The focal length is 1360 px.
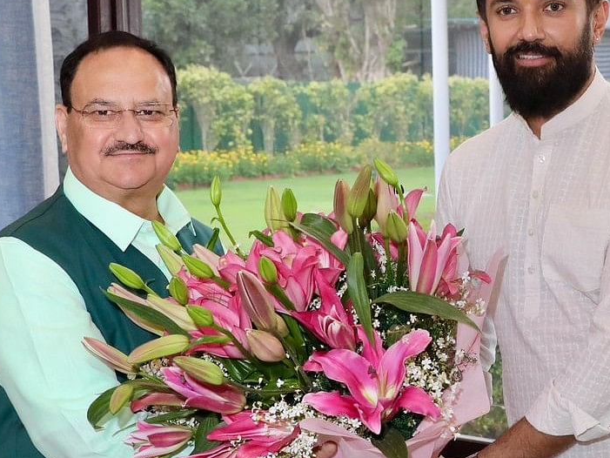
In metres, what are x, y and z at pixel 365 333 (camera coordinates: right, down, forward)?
(0.06, 0.11, 1.43)

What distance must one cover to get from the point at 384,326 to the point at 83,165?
54 centimetres

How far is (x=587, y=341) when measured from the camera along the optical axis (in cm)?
172

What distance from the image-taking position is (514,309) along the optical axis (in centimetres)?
184

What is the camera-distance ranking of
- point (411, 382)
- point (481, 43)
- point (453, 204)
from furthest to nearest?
point (481, 43) → point (453, 204) → point (411, 382)

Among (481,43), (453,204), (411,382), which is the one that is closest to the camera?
(411,382)

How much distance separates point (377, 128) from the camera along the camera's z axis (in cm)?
385

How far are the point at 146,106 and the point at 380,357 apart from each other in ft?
2.00

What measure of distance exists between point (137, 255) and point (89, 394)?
0.21 metres

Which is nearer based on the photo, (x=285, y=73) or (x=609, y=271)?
(x=609, y=271)

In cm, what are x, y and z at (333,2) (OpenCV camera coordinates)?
(8, -64, 389)

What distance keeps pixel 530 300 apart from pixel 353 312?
428mm

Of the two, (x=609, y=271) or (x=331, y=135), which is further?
(x=331, y=135)

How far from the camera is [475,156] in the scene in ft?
6.51

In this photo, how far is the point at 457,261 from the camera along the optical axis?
63.1 inches

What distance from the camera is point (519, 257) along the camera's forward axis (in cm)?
183

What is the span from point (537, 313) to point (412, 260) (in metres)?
0.35

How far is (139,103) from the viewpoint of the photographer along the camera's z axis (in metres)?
1.86

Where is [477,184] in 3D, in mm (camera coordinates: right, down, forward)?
(248, -65, 1952)

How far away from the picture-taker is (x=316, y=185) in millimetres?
3882

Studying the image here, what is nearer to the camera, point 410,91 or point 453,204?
point 453,204

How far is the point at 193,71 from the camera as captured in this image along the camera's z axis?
13.7ft

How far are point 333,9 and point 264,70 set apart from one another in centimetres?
30
